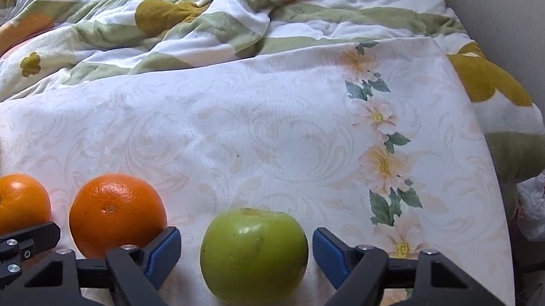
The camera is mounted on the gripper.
how far away is the mandarin at pixel column 117, row 209 from the camera in this shot
(Unit: cm) A rough figure will do. Answer in JSON. Answer: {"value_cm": 14}
Between the mandarin at pixel column 117, row 209 and the green apple at pixel column 253, row 251, how far is it? (Unit: cm) A rough figure will do. Answer in JSON. Answer: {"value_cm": 7}
What depth does the camera see the green apple at pixel column 253, row 251 at? (Unit: cm) A rough figure will do. Answer in JSON. Answer: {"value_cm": 11}
Is the green apple at pixel column 253, row 251 more than 2.3 centimeters wide, edge to edge? Answer in JSON. Answer: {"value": true}
